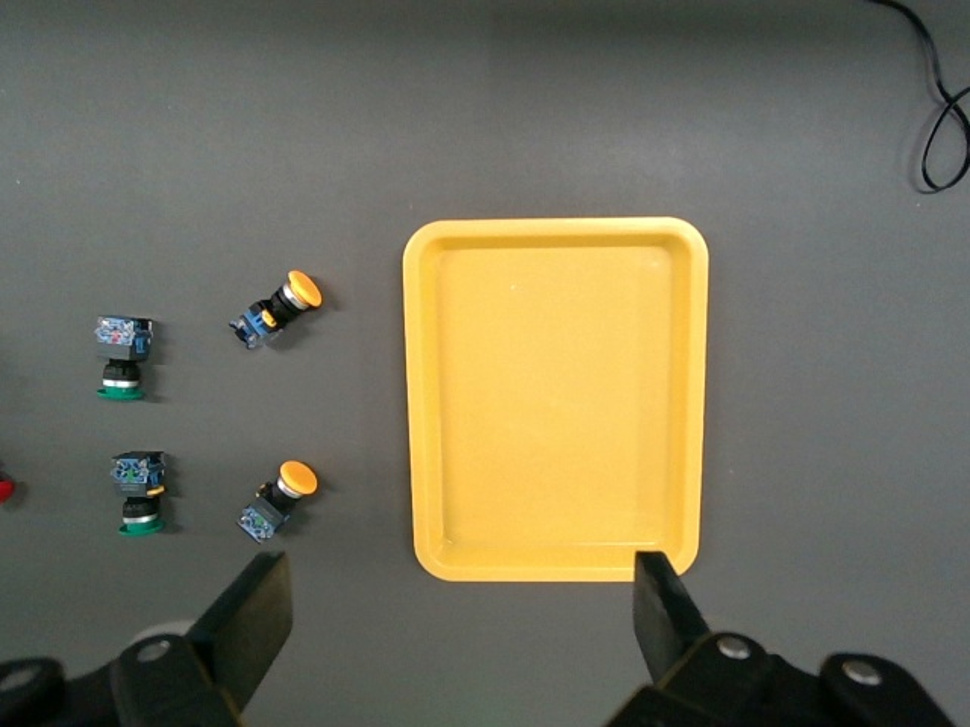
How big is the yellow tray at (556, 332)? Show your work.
Real size ~ 32.9 cm
Edges: (555, 220), (555, 579)
Size in the image = 579 - 220 = 359 px
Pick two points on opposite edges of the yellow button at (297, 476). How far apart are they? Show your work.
Real size ~ 3.8 cm
Edges: (284, 463), (312, 491)
Size in the image = sqrt((312 - 284)**2 + (491 - 463)**2) = 40 px
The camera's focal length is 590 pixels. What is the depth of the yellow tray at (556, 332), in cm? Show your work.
Depth = focal length * real size / size in the image = 590 * 32.9 / 359 = 54.1 cm
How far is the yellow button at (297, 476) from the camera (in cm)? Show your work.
Depth = focal length * real size / size in the image = 590 * 3.8 / 40 = 56.0 cm
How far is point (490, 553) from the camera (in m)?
0.57
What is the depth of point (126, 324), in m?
0.55
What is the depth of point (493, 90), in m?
0.52
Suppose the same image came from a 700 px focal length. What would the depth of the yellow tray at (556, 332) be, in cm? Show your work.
Depth = focal length * real size / size in the image = 700 * 32.9 / 359 = 64.2 cm
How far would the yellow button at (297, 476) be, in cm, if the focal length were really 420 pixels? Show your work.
Depth = focal length * real size / size in the image = 420 * 3.8 / 40 = 39.9 cm
